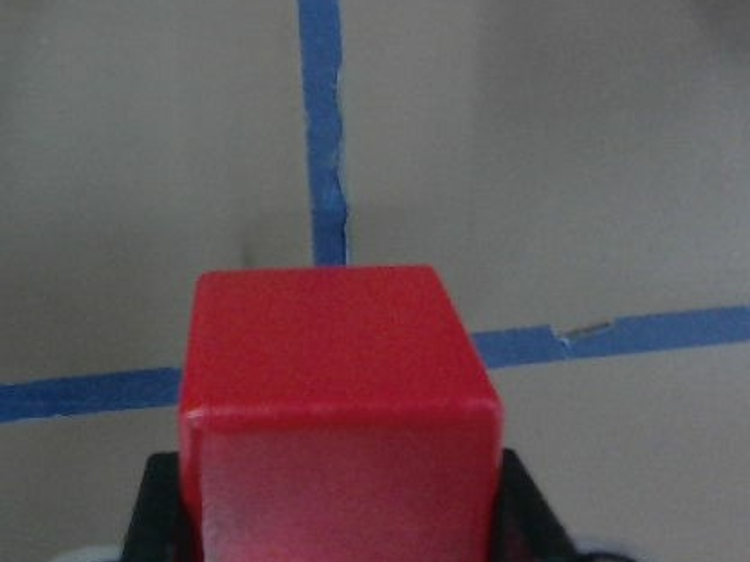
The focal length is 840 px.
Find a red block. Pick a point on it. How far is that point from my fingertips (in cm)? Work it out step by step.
Where the fingertips would meet: pixel (329, 497), depth ≈ 16.0 cm
Red block: pixel (341, 406), depth ≈ 12.8 cm
Forward = object depth - fingertip depth = 12.8 - 16.0 = -3.2 cm
Right of the fingertips ≈ -0.1 cm
Down from the fingertips ≈ -2.6 cm
Straight-line distance = √(forward² + right² + down²) = √((-3.2)² + (-0.1)² + (-2.6)²) = 4.1 cm
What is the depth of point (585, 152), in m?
0.204
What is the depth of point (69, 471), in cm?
20.7
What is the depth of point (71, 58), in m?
0.193
